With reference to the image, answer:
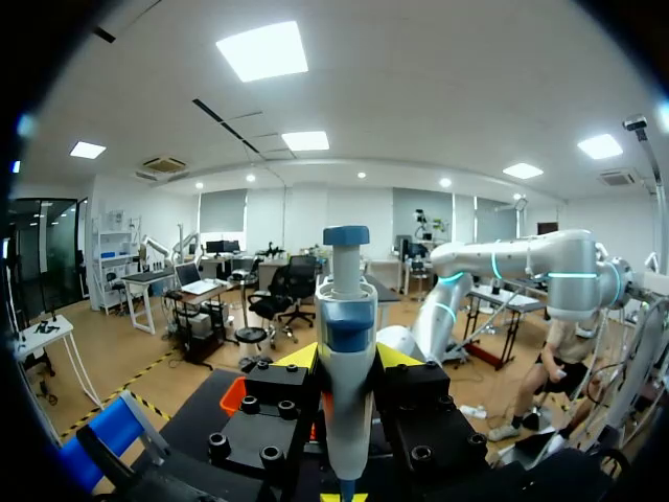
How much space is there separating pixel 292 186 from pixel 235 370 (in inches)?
176.19

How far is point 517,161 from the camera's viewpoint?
2510 mm

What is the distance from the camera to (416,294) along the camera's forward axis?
4888mm

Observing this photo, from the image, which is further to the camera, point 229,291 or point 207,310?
point 229,291

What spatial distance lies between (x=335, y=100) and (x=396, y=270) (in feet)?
12.89

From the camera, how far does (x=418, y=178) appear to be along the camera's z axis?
164.91 inches

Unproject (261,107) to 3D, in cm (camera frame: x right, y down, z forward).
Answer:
(-87.7, -161.8, 178.6)

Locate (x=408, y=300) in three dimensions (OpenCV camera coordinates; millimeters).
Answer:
(1279, 795, 4396)

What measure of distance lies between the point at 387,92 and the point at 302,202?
12.024ft

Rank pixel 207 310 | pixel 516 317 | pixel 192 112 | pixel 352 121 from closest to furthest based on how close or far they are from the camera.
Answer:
1. pixel 192 112
2. pixel 352 121
3. pixel 207 310
4. pixel 516 317

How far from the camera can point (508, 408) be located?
3.783 ft

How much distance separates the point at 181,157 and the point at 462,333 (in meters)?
5.15

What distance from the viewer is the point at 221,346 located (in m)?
2.14

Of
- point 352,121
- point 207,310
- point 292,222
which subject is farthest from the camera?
point 292,222

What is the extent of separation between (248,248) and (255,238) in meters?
0.32

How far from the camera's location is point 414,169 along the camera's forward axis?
3648 millimetres

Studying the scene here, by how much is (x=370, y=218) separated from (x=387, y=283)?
159.7cm

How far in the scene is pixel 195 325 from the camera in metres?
2.08

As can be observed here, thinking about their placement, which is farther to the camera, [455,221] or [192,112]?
[455,221]

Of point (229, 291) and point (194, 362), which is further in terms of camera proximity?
point (229, 291)

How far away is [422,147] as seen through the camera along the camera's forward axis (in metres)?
2.86

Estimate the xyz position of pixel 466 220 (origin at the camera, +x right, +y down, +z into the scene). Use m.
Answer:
(3.223, -1.115, 5.239)

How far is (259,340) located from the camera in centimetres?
182.2
